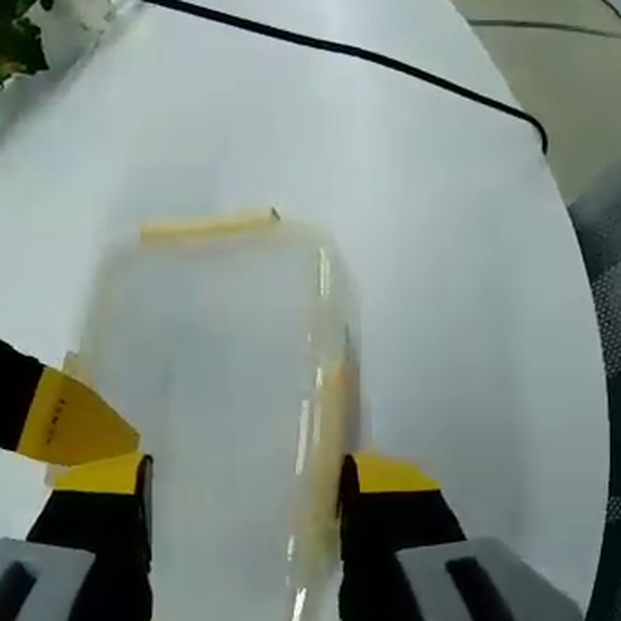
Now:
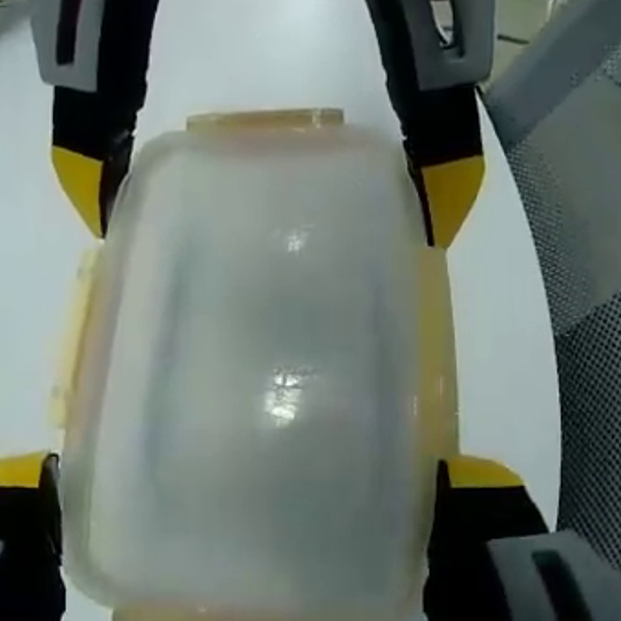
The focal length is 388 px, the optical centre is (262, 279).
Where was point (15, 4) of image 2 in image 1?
[31, 80]
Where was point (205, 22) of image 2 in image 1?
[227, 115]
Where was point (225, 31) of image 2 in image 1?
[251, 131]
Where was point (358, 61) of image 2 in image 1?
[418, 171]
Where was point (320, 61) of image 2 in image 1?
[371, 176]
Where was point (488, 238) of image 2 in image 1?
[561, 435]
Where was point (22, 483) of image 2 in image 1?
on the gripper
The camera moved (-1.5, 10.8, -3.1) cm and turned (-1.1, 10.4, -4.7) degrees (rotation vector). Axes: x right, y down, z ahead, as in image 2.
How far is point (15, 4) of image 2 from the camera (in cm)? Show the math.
Match in image 1: (31, 80)
Lens distortion: too large to triangulate
Depth ≈ 51.1 cm
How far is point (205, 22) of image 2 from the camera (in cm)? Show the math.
Match in image 1: (227, 115)
Lens distortion: too large to triangulate
Depth ≈ 31.7 cm
